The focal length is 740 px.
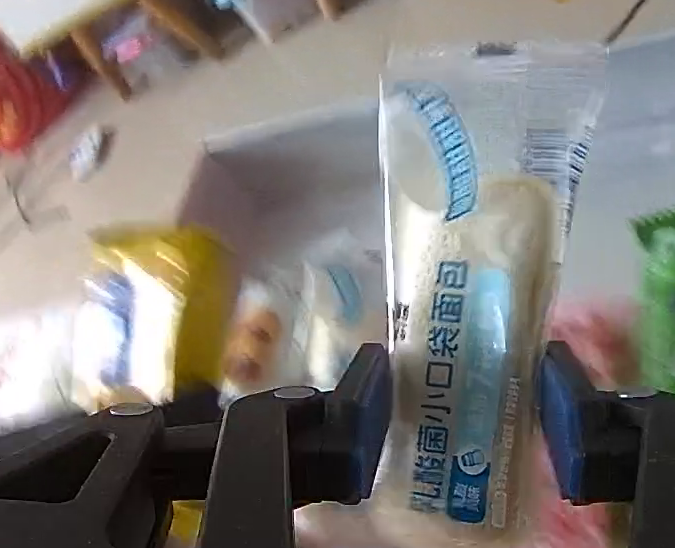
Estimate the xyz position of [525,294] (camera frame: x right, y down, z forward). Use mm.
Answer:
(32, 4, 127)

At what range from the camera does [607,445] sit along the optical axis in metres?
0.090

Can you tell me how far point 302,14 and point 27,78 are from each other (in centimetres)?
61.5

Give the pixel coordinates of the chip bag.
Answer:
(156, 300)

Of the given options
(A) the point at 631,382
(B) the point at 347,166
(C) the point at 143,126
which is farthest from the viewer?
(C) the point at 143,126

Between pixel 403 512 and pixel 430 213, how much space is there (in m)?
0.054

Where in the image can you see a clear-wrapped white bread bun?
[470,269]

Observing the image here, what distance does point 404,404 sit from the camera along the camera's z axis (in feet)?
0.424

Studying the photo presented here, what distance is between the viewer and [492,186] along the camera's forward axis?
12.9 centimetres

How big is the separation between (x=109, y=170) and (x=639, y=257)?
42.15 inches

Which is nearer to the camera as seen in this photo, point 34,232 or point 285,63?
point 285,63

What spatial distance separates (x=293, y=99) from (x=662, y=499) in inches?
38.82

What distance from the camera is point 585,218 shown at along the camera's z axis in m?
0.263

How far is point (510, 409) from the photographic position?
4.95 inches

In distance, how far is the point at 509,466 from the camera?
0.414ft

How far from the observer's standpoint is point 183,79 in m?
1.214

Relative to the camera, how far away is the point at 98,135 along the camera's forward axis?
1.252 meters

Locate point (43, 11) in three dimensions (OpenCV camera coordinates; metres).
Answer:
(-0.492, -0.404, 1.095)

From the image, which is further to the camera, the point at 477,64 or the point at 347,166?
the point at 347,166
